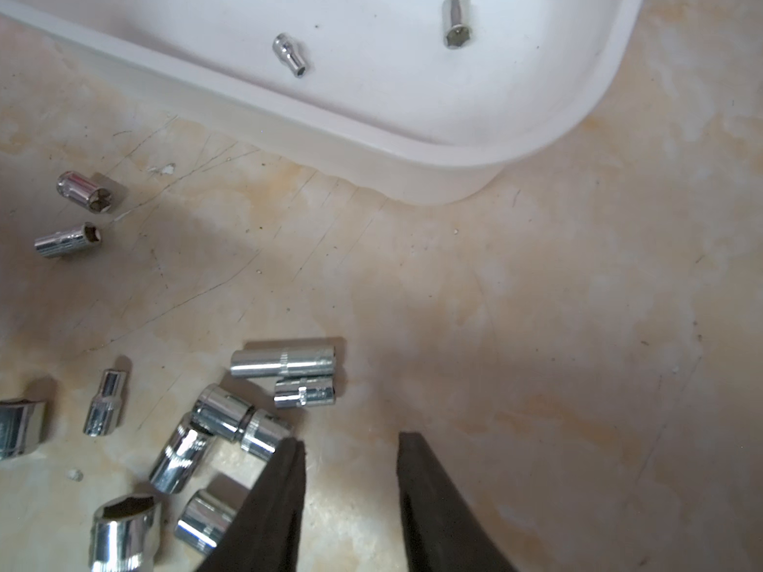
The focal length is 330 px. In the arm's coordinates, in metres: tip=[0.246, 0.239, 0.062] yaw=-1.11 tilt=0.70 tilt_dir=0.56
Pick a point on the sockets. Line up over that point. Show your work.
Sockets: at (282, 364)
Where the gripper would land: (358, 425)
Error right in the image ≈ -0.034 m
Error up in the image ≈ 0.025 m
Image right, in the arm's axes = (cos(yaw), sin(yaw)) = (cos(-1.11), sin(-1.11)) = (0.445, -0.896)
Image up, in the arm's axes = (-sin(yaw), cos(yaw)) = (0.896, 0.445)
Move = error right × image right + error up × image up = -0.034 × (0.445, -0.896) + 0.025 × (0.896, 0.445) = (0.007, 0.042) m
New position = tip + move = (0.246, 0.239) + (0.007, 0.042) = (0.253, 0.281) m
Distance to move = √(0.007² + 0.042²) = 0.043 m
Lined up to begin with (within 0.02 m)? 0.043 ≥ 0.02, so no
